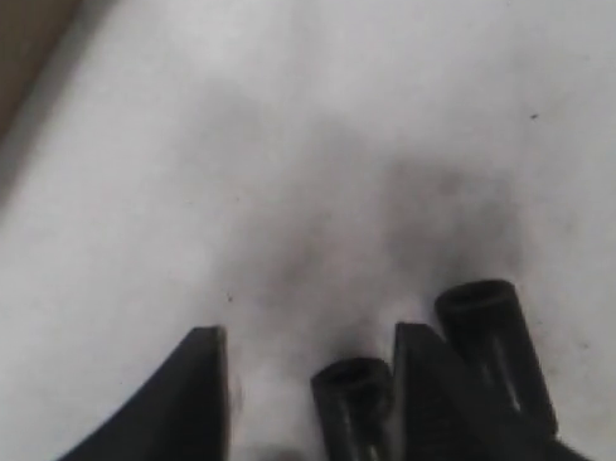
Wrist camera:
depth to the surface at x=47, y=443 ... 149 millimeters
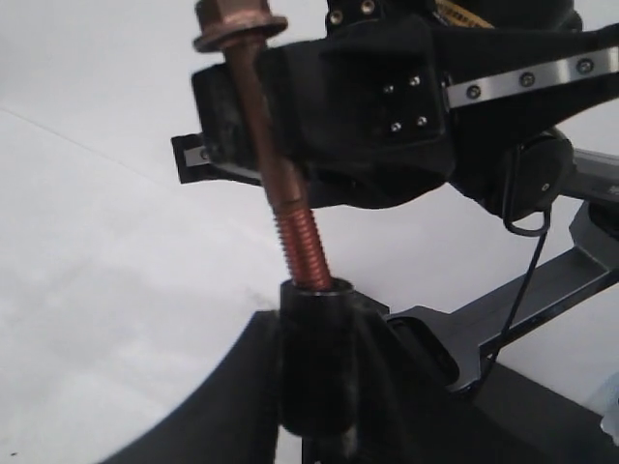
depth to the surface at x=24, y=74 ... 634 millimeters
